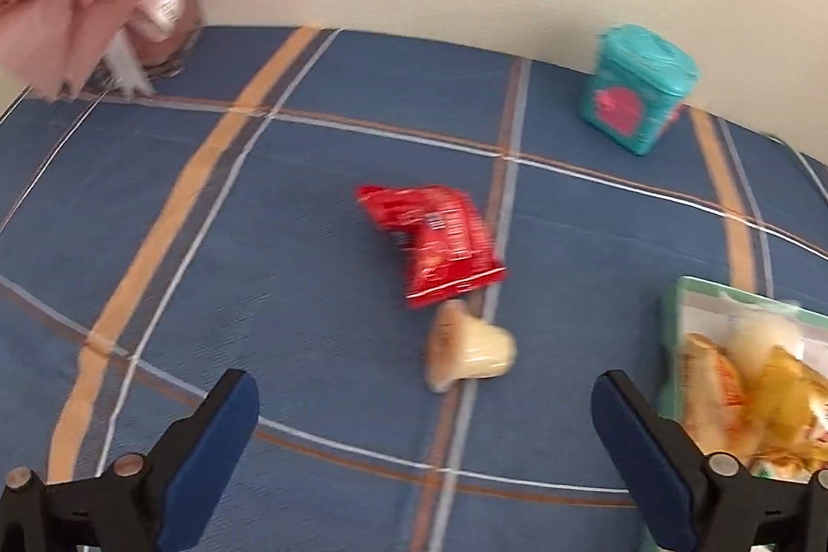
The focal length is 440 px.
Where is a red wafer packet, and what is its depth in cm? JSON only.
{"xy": [449, 245], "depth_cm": 23.5}
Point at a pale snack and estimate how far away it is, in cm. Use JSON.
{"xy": [713, 388], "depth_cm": 19.0}
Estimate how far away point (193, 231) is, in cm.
27.3
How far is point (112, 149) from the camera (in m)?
0.31
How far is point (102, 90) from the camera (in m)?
0.36
